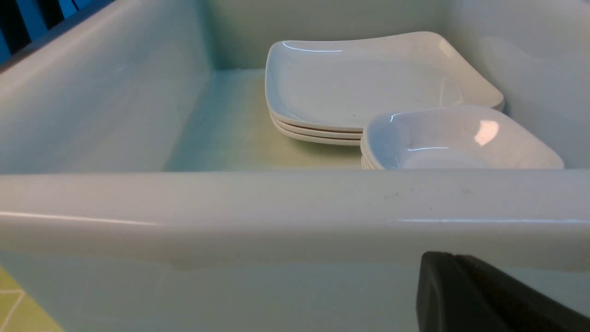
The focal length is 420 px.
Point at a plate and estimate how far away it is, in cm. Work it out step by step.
Location: (339, 82)
Edges: (265, 90), (481, 75)
Size in pixels = √((481 - 265)² + (90 - 75)²) = 217 px
Real size ≈ 23.4 cm
Depth = focal length · real size / size in pixels = 420 · 23.4 / 217 = 45.3 cm
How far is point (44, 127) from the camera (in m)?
0.237
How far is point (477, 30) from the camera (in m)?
0.475
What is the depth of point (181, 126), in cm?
44.5
